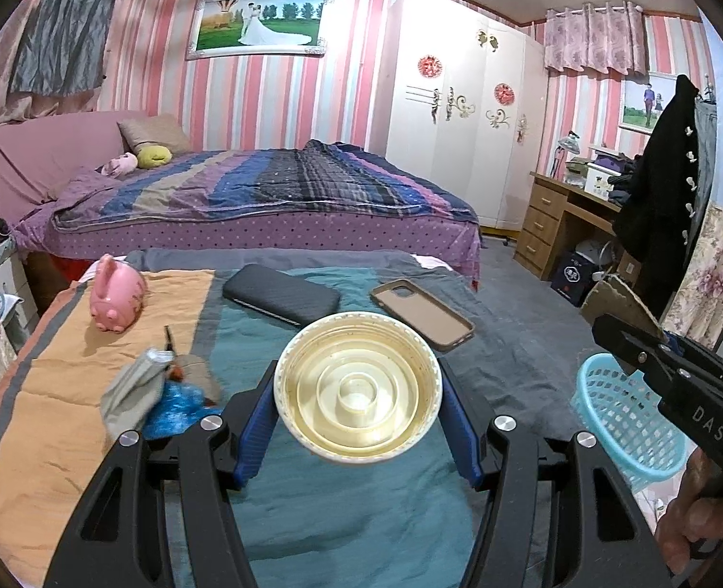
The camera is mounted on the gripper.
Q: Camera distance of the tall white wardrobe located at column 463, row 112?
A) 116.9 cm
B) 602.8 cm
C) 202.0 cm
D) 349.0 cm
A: C
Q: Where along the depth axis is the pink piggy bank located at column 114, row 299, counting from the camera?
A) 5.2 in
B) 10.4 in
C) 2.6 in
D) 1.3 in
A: B
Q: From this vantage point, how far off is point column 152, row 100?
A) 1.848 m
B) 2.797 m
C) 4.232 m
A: A
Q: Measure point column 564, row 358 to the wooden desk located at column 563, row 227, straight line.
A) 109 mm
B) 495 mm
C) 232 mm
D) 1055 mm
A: D
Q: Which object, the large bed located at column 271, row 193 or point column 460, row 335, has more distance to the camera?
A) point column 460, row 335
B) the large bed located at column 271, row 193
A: B
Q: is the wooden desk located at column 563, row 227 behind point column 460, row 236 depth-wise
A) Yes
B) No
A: A
